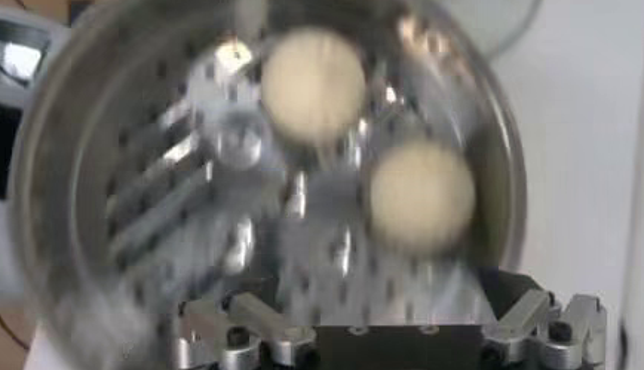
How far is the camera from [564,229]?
0.533 metres

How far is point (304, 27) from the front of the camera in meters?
0.370

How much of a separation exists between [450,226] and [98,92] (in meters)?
0.255

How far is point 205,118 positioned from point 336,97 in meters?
0.097

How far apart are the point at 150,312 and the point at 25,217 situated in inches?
4.07

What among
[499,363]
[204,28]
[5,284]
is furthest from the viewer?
[5,284]

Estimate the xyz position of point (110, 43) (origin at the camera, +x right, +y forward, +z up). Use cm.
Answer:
(-13.1, 31.0, 8.8)

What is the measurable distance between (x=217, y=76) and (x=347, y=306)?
0.627ft

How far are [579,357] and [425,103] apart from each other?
0.840ft

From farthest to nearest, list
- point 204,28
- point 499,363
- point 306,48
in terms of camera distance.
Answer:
point 204,28
point 306,48
point 499,363

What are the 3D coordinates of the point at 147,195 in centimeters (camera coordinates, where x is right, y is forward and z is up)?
(-11.9, 34.5, -0.7)

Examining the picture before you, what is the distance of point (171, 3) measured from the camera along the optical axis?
320 millimetres

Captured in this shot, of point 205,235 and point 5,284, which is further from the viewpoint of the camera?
point 5,284

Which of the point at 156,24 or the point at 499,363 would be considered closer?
the point at 499,363

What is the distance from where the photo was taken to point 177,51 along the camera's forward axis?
1.175 ft

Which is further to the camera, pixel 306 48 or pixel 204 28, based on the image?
pixel 204 28

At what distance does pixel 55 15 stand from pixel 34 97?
1164 mm

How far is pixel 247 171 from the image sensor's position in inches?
13.97

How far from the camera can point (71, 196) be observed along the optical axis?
0.336m

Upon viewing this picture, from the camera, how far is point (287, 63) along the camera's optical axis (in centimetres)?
32.8

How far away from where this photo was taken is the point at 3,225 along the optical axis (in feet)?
3.170

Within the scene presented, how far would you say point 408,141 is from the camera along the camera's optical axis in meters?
0.368

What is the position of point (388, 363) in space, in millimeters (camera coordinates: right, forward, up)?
(20, 149, -54)
